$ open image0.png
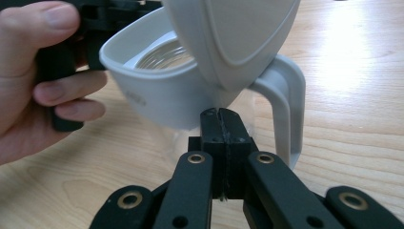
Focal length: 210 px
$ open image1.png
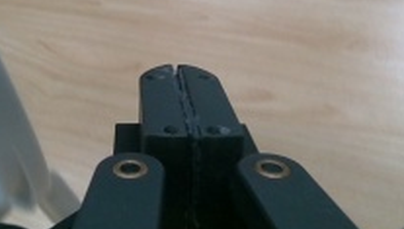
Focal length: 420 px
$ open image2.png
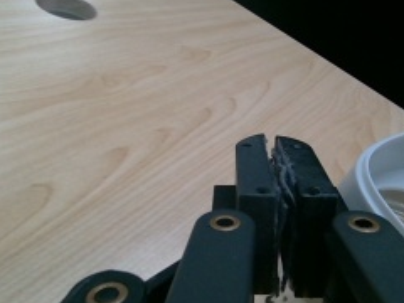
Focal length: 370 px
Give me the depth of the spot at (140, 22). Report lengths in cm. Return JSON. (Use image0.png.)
{"value_cm": 14.6}
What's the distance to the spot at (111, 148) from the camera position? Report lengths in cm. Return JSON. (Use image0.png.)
{"value_cm": 21.3}
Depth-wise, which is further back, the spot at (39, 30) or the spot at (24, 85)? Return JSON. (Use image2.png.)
{"value": "spot at (39, 30)"}
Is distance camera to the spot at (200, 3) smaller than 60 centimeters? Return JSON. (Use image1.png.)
{"value": true}
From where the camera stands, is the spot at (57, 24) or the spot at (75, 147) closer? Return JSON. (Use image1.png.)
{"value": "spot at (75, 147)"}
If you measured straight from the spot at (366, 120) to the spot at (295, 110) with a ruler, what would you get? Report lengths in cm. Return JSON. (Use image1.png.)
{"value_cm": 3.6}
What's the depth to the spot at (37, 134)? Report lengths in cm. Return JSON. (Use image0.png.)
{"value_cm": 18.5}
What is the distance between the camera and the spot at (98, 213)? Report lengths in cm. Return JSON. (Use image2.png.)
{"value_cm": 17.7}
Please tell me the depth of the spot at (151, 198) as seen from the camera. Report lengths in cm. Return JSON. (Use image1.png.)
{"value_cm": 6.7}
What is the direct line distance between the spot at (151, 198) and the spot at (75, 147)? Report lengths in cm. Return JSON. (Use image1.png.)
{"value_cm": 19.9}
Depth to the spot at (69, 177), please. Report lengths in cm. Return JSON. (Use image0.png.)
{"value_cm": 19.8}
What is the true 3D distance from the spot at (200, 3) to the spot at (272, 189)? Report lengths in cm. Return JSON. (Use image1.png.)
{"value_cm": 28.3}
